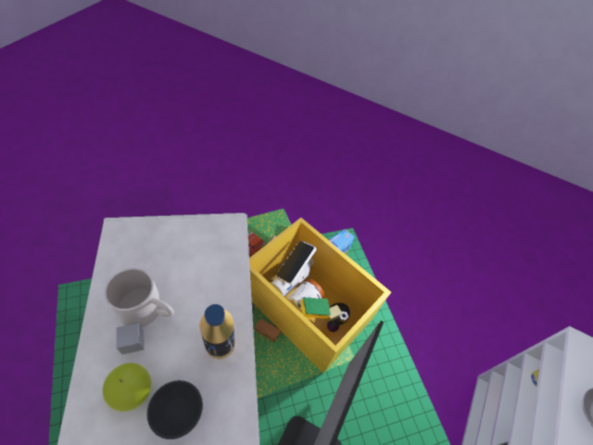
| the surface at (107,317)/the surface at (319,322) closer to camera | surface at (107,317) |
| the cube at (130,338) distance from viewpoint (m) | 0.63 |
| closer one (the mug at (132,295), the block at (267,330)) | mug |
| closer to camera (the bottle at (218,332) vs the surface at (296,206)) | bottle at (218,332) |
